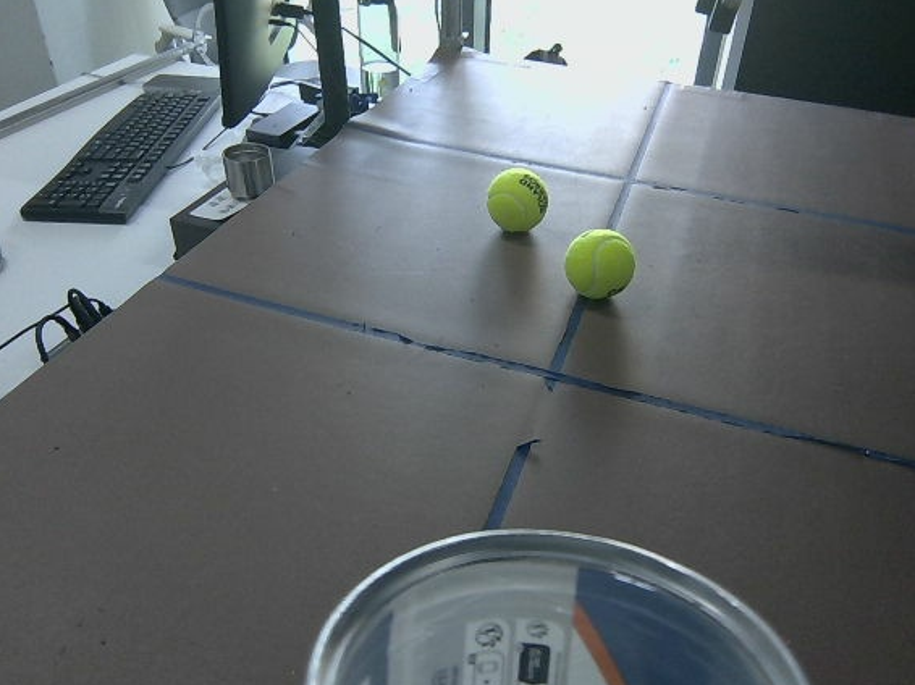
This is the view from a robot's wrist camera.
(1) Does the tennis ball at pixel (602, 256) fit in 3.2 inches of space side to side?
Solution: Yes.
